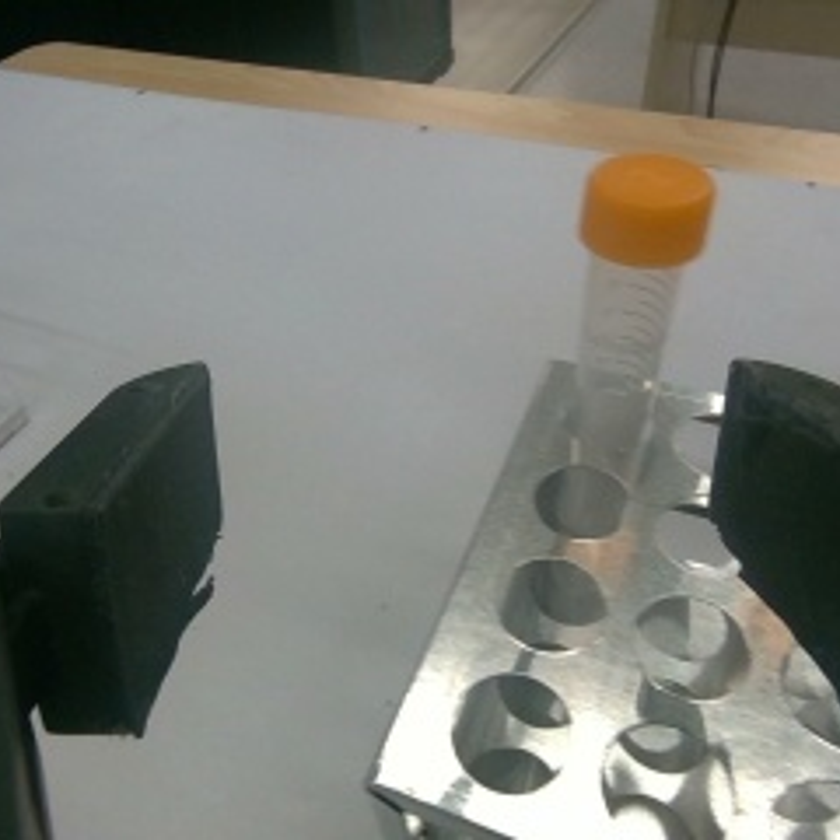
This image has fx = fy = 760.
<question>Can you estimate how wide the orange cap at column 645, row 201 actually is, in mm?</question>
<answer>20 millimeters</answer>
